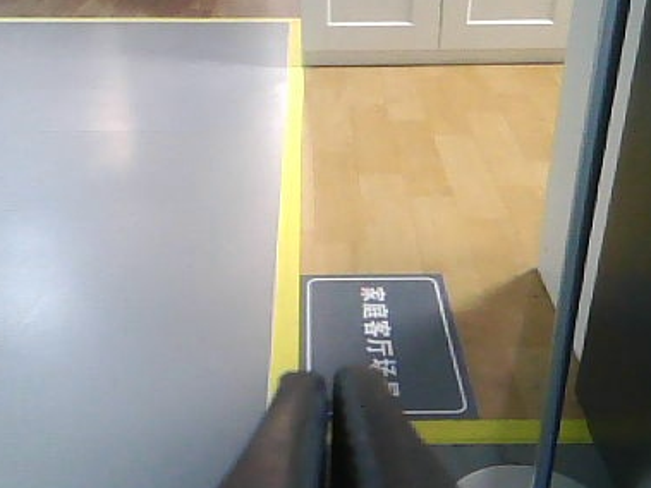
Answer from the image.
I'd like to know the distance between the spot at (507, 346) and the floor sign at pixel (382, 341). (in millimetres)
Best guess: 232 millimetres.
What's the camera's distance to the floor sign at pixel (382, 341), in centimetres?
It's about 159.6 centimetres away.
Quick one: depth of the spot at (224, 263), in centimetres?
The depth is 182.0 centimetres.
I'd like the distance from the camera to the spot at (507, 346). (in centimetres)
Somewhere near 158.3 centimetres.
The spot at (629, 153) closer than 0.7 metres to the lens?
no
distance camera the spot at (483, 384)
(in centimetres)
Approximately 149.3 centimetres.
